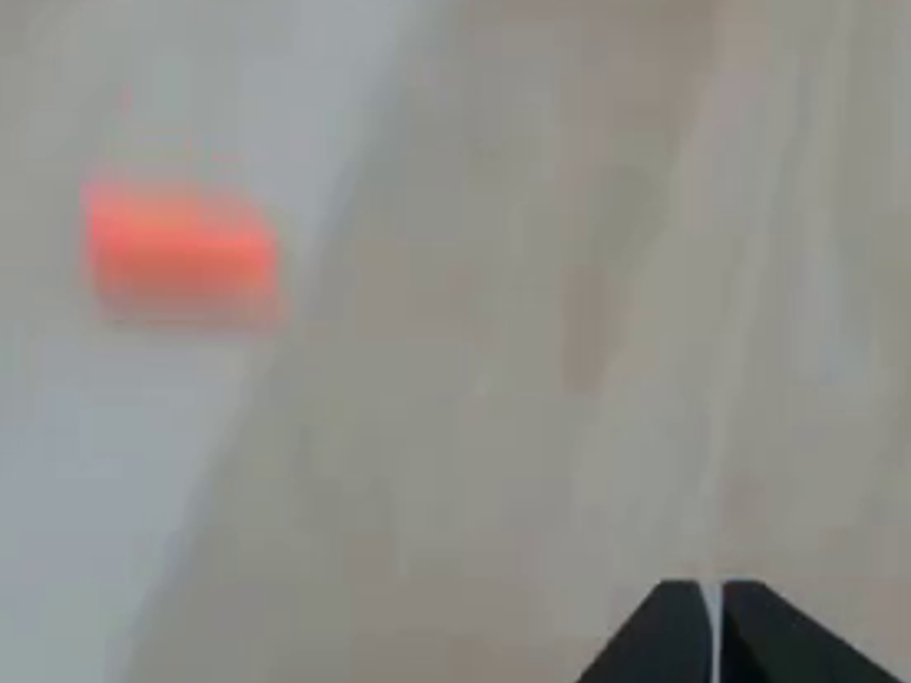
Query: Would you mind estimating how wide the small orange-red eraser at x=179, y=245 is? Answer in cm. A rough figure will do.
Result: 3 cm
